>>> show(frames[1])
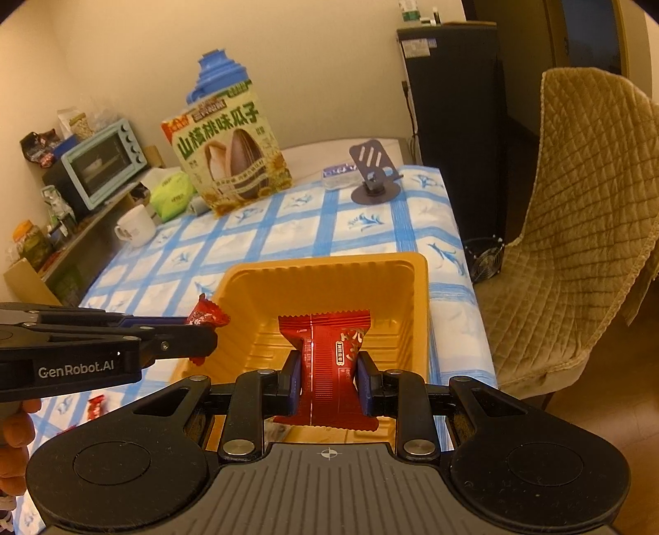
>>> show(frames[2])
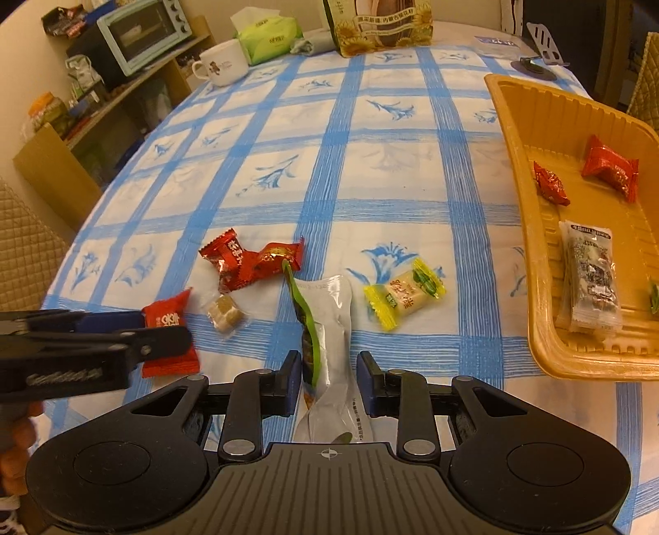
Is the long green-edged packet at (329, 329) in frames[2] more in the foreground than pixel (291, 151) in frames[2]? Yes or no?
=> yes
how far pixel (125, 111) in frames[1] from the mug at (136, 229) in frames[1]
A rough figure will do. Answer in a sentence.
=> The direct distance between pixel (125, 111) in frames[1] and the mug at (136, 229) in frames[1] works out to 1031 mm.
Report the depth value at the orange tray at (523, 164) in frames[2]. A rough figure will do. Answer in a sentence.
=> From where the picture was taken, the orange tray at (523, 164) in frames[2] is about 148 mm away.
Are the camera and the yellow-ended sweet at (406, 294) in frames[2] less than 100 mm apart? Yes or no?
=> no
